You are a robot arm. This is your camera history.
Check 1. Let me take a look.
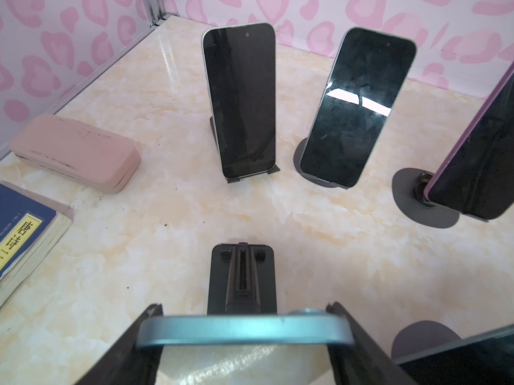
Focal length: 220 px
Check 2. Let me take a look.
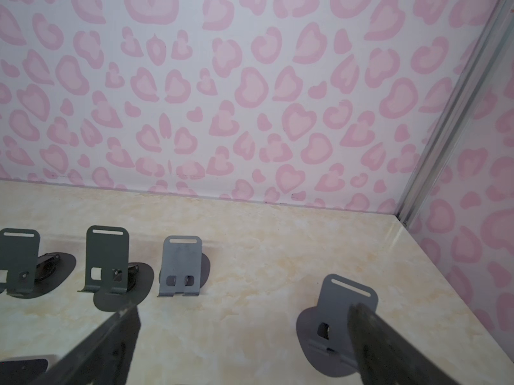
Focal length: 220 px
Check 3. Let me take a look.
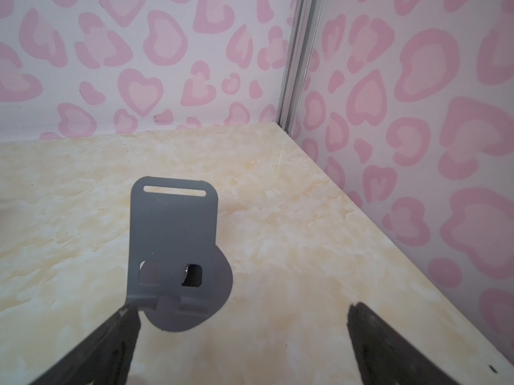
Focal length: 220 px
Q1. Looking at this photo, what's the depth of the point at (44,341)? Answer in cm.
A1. 14.7 cm

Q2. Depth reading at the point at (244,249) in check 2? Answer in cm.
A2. 41.7 cm

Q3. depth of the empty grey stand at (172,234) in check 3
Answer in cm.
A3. 13.9 cm

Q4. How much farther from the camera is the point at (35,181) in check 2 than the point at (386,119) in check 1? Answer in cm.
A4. 32.1 cm

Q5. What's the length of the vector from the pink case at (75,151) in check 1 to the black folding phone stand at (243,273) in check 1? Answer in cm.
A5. 25.8 cm

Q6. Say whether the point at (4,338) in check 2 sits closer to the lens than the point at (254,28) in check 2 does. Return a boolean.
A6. True

